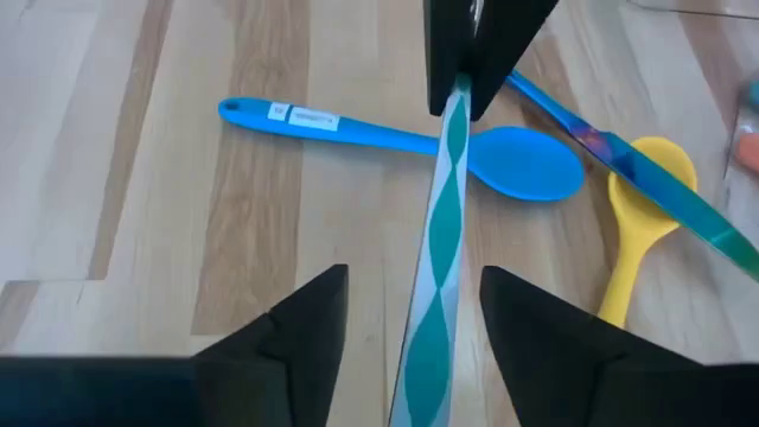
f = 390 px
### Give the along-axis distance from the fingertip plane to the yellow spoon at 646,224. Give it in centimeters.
Only counting the approach direction, the yellow spoon at 646,224 is forward of the fingertip plane by 8.9 cm.

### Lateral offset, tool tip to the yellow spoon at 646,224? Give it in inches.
Relative to the jaws, the side-to-side position of the yellow spoon at 646,224 is 5.0 in to the right.

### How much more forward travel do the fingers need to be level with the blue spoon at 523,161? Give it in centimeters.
Along the tool axis, the blue spoon at 523,161 sits beyond the tool tip by 11.0 cm.

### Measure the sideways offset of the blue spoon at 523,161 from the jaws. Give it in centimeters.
The arm's lateral step to align the jaws with the blue spoon at 523,161 is 6.7 cm to the right.

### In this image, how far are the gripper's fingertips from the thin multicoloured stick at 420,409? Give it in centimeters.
The Euclidean distance from the gripper fingertips to the thin multicoloured stick at 420,409 is 3.8 cm.

